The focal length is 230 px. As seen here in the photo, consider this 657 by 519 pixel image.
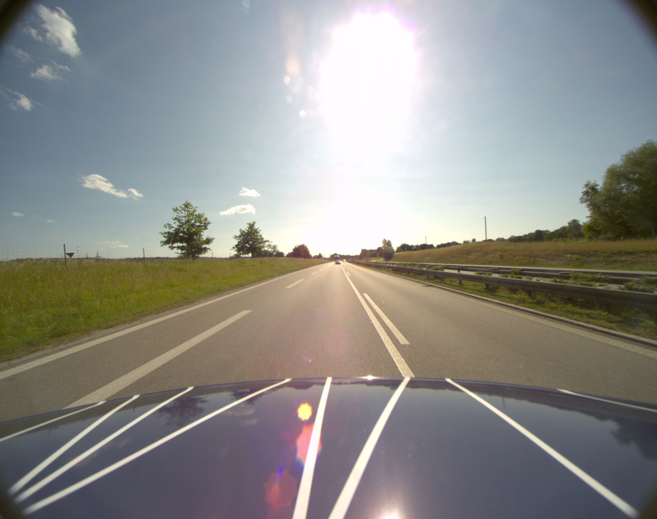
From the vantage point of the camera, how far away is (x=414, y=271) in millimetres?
16663

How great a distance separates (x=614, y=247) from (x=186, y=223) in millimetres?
42817

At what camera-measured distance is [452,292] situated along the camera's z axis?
10.2m

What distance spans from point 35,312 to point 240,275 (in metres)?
15.9

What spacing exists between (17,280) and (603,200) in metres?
55.1

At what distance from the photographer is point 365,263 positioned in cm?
5096

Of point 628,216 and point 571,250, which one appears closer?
point 571,250

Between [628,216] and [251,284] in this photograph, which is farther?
[628,216]

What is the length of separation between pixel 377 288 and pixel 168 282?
40.6 feet

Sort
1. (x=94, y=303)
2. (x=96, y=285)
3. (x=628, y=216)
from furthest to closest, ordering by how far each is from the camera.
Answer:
(x=628, y=216) > (x=96, y=285) > (x=94, y=303)

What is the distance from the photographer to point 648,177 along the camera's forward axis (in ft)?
94.7

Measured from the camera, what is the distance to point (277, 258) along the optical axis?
2171 inches

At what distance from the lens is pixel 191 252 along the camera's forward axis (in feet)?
88.1

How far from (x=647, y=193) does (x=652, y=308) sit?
43247 mm

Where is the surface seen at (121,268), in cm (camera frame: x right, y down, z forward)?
(-1230, 39, 1360)

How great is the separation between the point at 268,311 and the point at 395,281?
417 inches

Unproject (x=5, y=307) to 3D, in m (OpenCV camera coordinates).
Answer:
(-10.01, 1.40, 7.12)

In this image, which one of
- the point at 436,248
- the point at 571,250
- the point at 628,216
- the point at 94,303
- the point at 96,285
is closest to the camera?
the point at 94,303

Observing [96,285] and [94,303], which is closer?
[94,303]

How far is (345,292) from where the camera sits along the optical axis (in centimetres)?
1148

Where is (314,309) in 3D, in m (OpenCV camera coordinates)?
(-0.52, 1.60, 7.82)

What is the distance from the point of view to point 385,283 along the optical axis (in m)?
14.9

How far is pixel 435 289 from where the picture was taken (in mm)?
11560
